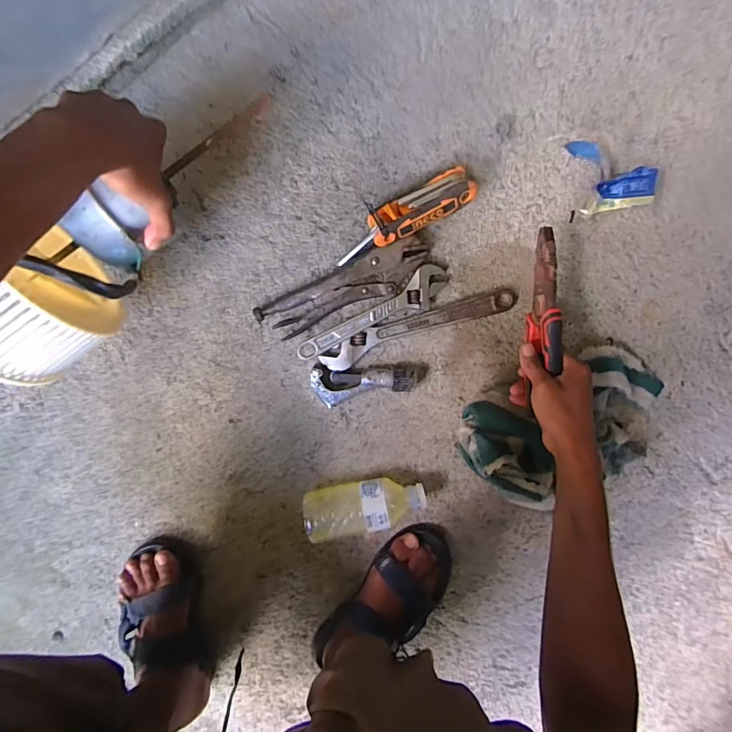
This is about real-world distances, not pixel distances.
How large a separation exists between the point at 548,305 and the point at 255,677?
0.590 m

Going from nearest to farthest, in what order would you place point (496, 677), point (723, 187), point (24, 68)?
point (24, 68) → point (723, 187) → point (496, 677)

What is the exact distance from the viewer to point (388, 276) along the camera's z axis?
1.738 feet

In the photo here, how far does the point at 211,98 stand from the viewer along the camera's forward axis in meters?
0.506

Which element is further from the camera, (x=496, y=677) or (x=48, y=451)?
(x=496, y=677)

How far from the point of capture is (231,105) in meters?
0.508

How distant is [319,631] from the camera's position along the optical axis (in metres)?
0.593

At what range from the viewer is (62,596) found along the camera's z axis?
617 mm

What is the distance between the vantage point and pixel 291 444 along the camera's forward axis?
58.0 centimetres

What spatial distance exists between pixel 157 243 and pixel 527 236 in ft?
1.357

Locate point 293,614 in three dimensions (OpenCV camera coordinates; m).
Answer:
(-0.099, 0.339, 0.598)

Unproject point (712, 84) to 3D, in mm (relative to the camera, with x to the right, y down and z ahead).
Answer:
(404, -329, 511)

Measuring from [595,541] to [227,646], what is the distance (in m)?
0.482

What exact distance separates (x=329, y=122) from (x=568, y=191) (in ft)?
0.968

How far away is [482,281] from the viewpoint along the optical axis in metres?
0.544

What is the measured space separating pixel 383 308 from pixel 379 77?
0.264 m

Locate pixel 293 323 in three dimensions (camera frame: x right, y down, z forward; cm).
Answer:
(-9.1, -5.3, 54.8)

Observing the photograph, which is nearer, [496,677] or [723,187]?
[723,187]

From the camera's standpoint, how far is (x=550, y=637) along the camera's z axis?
1.356 ft

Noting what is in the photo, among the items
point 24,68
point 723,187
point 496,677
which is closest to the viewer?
point 24,68

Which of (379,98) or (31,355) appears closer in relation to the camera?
(31,355)

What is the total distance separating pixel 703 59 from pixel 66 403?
875 mm

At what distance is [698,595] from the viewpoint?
2.005ft
